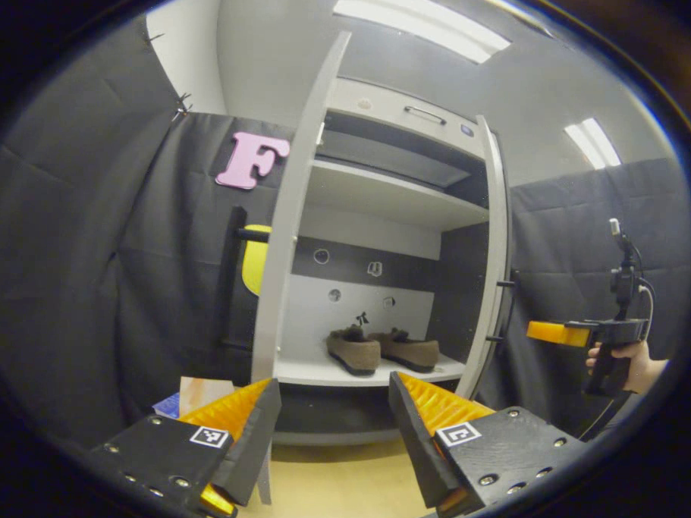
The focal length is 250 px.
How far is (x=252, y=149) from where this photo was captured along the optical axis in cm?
96.1

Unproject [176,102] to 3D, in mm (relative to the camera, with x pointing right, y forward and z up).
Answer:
(-829, 739, 913)

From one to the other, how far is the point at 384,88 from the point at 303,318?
750 millimetres

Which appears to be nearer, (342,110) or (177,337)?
(342,110)

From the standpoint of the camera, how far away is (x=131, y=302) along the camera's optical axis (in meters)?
0.62

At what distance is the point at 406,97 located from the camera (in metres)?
0.48

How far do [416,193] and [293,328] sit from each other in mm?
516

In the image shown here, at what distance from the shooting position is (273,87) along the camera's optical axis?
168.6cm

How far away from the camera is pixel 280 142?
1020 millimetres

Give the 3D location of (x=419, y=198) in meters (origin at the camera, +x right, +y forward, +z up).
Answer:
(0.169, 0.517, 0.155)

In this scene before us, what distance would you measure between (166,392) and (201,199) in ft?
3.10

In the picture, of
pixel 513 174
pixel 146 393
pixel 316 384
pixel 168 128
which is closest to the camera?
pixel 316 384

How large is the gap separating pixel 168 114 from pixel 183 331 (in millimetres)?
1145

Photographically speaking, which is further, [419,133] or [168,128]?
[168,128]

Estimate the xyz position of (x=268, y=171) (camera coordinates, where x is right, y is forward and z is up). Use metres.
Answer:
(-0.341, 0.992, 0.454)

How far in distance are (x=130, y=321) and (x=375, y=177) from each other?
0.98 m

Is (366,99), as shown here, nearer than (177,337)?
Yes

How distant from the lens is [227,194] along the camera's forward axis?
0.91m

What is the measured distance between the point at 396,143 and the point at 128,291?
1047 mm

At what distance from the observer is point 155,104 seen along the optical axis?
1.907 ft

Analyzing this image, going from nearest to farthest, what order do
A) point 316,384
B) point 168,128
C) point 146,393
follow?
point 316,384 < point 146,393 < point 168,128

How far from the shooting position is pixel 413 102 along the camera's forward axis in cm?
47.8

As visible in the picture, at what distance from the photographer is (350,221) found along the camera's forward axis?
711mm
